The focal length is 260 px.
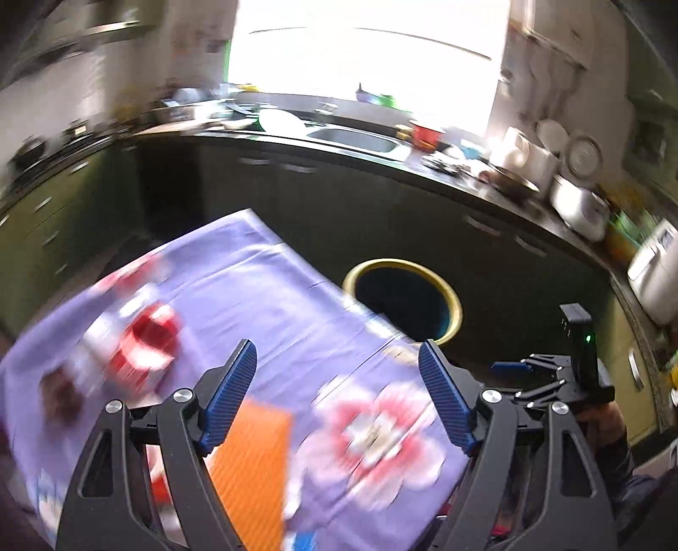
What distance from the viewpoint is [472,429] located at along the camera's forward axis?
0.212 feet

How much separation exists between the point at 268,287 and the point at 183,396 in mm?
325

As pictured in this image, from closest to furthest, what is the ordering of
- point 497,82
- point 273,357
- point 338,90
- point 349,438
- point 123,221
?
point 349,438, point 273,357, point 497,82, point 338,90, point 123,221

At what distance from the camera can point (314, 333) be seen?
13.42 inches

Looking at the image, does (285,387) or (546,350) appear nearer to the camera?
(285,387)

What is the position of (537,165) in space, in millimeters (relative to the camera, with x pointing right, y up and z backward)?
(848, 477, -783)

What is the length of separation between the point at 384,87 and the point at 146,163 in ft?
4.310

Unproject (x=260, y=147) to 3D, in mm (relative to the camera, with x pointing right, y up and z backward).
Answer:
(-266, 451, -798)

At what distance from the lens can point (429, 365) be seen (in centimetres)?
10.6

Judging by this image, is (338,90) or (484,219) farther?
(338,90)

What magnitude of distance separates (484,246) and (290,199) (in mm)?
674

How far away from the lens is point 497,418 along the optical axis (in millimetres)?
61

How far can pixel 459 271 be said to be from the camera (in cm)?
81.5

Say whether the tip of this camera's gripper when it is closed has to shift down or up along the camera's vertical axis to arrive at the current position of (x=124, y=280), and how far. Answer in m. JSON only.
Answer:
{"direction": "up", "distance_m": 0.031}

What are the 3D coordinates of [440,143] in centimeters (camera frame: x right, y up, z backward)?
(48.4, 63.2, -103.9)

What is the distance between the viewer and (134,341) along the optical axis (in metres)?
0.219

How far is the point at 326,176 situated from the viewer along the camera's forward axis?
78.7 centimetres

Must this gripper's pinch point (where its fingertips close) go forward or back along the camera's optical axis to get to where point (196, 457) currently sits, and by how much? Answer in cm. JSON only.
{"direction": "back", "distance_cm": 8.1}

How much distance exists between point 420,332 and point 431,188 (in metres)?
0.409

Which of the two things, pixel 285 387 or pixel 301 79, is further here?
pixel 301 79

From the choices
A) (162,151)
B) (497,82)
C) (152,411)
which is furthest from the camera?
(162,151)

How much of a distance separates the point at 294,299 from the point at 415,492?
1.004 ft

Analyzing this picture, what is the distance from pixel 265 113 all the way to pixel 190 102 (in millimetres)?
708

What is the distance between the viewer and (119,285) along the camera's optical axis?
31.2cm

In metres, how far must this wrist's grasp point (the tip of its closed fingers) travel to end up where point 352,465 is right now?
0.183

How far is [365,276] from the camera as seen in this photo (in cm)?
54.0

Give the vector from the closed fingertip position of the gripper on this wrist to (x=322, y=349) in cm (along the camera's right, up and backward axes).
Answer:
(-1.8, -5.6, -19.4)
